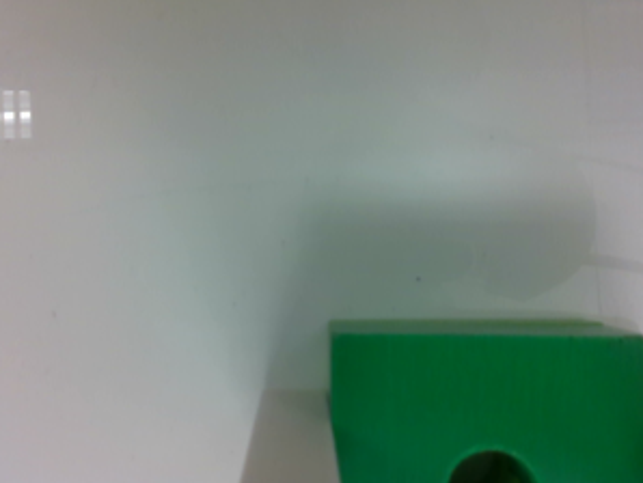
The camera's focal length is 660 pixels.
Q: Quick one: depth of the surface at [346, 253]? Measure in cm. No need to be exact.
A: 15 centimetres
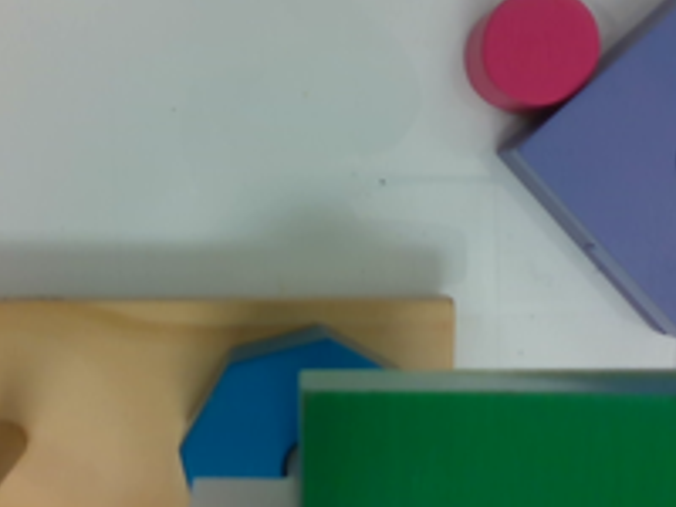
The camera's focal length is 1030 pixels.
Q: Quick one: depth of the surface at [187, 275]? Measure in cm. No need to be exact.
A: 33 centimetres
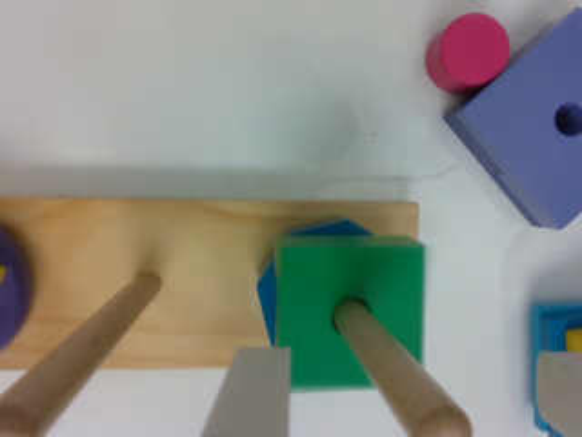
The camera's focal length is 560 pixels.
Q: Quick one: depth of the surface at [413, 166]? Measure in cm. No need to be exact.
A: 30 centimetres
